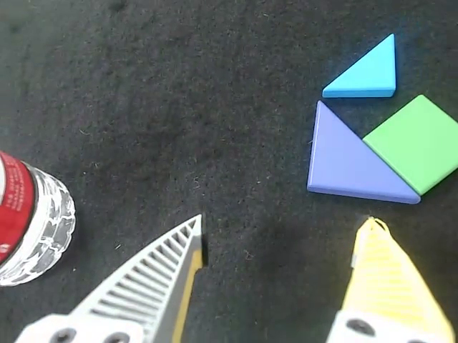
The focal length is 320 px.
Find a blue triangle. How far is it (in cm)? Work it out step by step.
Location: (368, 71)
Endpoints: (356, 62), (384, 97)
Span in the image = sqrt((384 - 356)^2 + (97 - 62)^2) = 45 px
Actual span ≈ 2.3 cm
Depth = focal length * actual span / span in the image = 320 * 2.3 / 45 = 16.4 cm
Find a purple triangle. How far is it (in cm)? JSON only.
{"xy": [343, 168], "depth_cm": 14.7}
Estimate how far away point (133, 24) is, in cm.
22.0
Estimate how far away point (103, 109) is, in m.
0.201
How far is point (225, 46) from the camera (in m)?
0.198
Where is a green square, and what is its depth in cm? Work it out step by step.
Location: (415, 143)
Endpoints: (393, 115), (452, 171)
Span in the image = sqrt((452 - 393)^2 + (171 - 115)^2) = 81 px
Actual span ≈ 3.4 cm
Depth = focal length * actual span / span in the image = 320 * 3.4 / 81 = 13.4 cm
